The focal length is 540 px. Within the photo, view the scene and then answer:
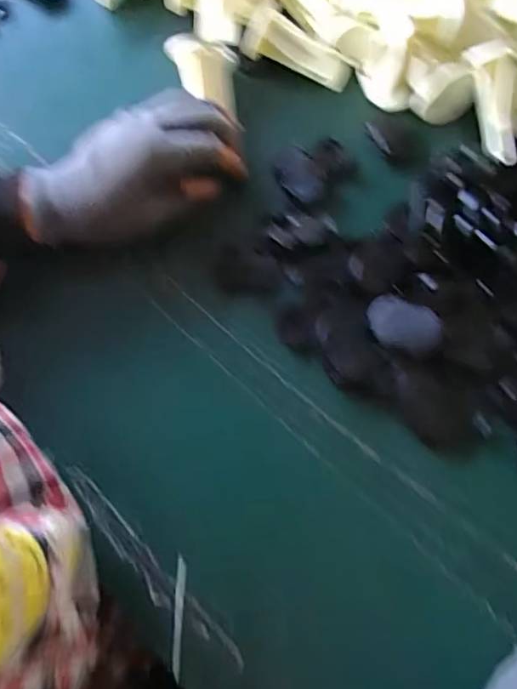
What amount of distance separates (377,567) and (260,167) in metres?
0.273

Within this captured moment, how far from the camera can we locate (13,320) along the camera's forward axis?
37.1 cm

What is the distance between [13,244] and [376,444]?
26.6 cm

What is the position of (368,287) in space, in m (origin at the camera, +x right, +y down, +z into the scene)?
(0.074, -0.041, 0.359)

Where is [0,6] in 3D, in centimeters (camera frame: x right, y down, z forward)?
(-22.1, -28.9, 41.6)

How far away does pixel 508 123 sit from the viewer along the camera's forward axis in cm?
35.8

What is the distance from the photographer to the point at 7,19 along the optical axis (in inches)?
16.41

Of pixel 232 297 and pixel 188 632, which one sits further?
pixel 232 297

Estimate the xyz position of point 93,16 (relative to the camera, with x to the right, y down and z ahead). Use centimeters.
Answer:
(-14.2, -28.3, 42.3)

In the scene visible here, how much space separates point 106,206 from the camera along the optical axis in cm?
34.0

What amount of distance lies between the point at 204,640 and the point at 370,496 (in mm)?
124

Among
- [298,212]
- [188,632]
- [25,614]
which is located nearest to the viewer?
[25,614]

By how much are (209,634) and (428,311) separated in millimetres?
226

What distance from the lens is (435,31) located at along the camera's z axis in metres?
0.359

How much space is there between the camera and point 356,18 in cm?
36.0

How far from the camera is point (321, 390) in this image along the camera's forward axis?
0.358 meters

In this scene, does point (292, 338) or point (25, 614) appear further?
point (292, 338)

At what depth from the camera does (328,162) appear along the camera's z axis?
40.0 cm

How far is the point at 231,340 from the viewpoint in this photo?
14.52 inches

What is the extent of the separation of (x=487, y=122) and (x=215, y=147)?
196 mm

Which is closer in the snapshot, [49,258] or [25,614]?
[25,614]

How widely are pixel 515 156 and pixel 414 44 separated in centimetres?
10.9

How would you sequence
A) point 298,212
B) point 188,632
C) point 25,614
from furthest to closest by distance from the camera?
1. point 298,212
2. point 188,632
3. point 25,614
